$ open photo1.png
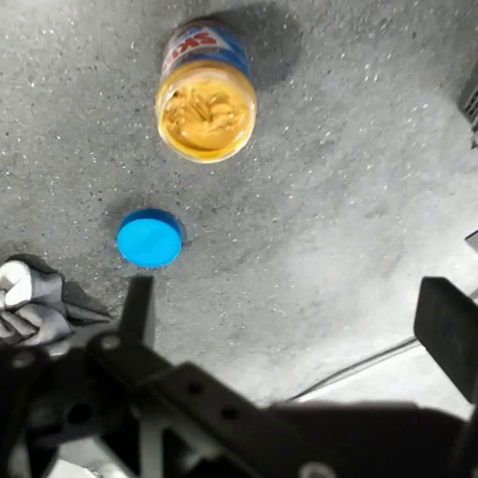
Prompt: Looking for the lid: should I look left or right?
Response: left

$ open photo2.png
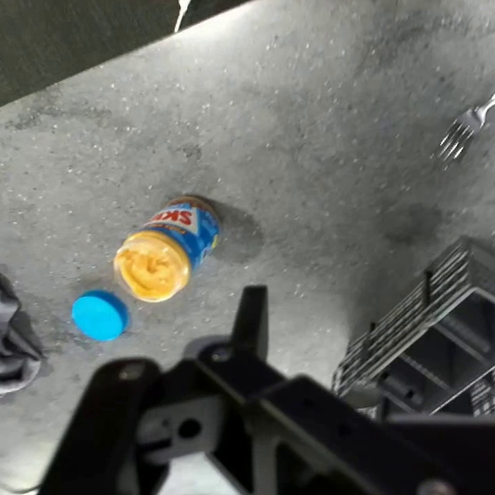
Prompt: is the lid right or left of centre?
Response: left

